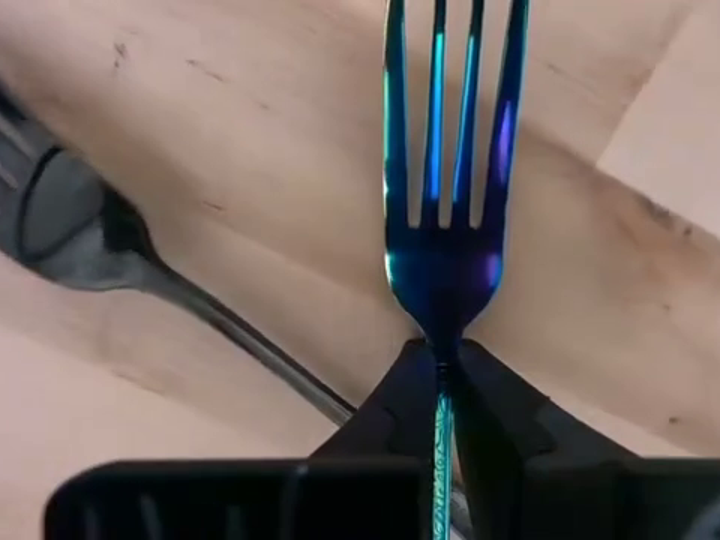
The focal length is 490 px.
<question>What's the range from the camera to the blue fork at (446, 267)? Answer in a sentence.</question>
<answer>The depth of the blue fork at (446, 267) is 91 millimeters.</answer>
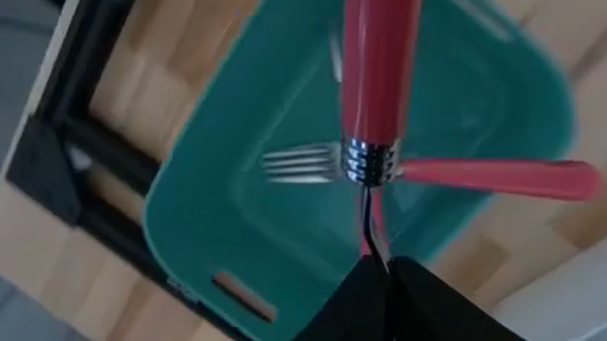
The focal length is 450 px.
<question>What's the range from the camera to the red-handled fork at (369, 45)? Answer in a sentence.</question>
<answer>The depth of the red-handled fork at (369, 45) is 76 millimeters.</answer>
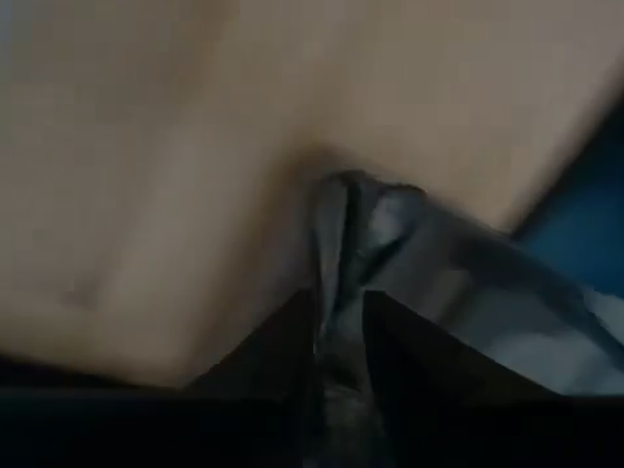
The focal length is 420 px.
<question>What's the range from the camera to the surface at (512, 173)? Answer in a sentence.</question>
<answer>The depth of the surface at (512, 173) is 248 millimeters.</answer>
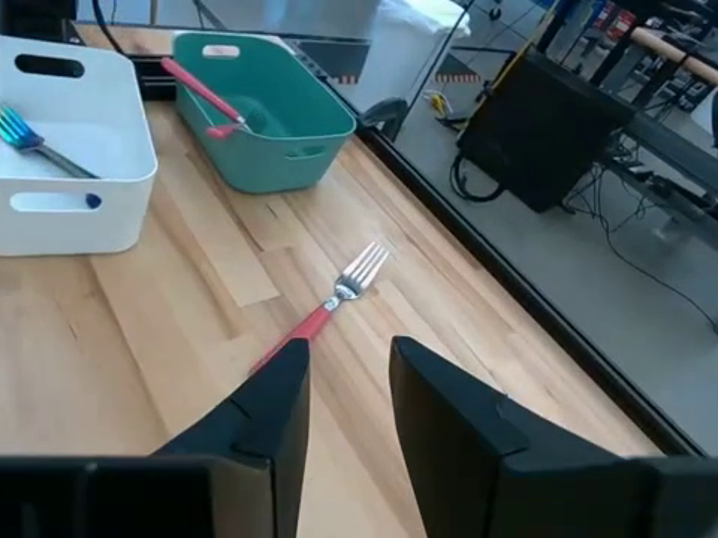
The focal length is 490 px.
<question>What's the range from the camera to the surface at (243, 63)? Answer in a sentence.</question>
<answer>The depth of the surface at (243, 63) is 586 millimeters.</answer>
